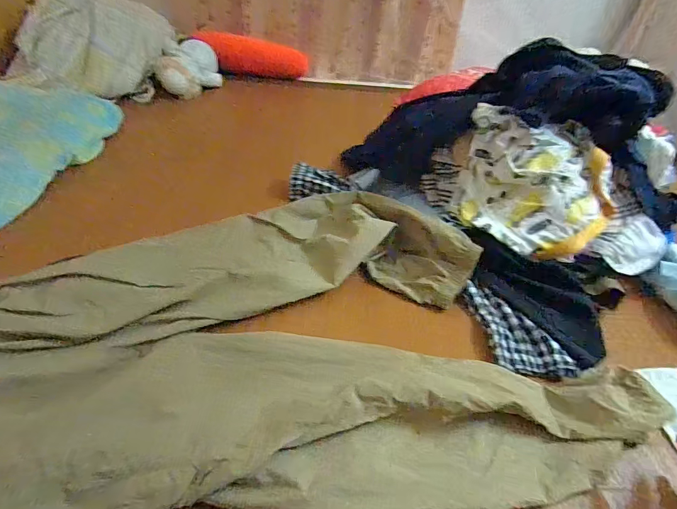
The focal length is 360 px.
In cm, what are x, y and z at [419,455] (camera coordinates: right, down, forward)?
(8.3, 20.7, 37.5)

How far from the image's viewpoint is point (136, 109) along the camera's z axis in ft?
3.291

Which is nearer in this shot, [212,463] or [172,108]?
[212,463]

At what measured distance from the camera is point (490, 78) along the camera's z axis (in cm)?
59.6

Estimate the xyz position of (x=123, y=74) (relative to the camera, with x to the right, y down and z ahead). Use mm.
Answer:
(-596, -500, 1010)

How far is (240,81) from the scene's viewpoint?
1.184 meters

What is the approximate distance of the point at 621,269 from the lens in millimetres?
593

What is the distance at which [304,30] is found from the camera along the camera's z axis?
128.4 cm

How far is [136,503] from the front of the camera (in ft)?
1.033

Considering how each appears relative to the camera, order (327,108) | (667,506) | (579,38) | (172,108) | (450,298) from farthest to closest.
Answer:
(579,38)
(327,108)
(172,108)
(450,298)
(667,506)

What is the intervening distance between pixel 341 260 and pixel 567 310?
33.1 cm

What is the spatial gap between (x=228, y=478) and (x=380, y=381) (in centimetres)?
17.0

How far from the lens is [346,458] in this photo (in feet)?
1.181

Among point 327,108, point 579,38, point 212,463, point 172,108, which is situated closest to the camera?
point 212,463

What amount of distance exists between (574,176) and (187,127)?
3.265 ft

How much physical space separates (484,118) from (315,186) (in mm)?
321

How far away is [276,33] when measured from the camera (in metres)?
1.279

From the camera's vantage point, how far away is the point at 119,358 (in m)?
0.424

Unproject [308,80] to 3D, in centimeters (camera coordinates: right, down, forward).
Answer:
(-10.1, -58.5, 122.9)

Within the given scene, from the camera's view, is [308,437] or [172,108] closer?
[308,437]

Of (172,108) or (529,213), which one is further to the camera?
(172,108)

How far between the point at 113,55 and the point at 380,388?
113.2 cm

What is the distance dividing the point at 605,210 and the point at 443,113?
0.302 m
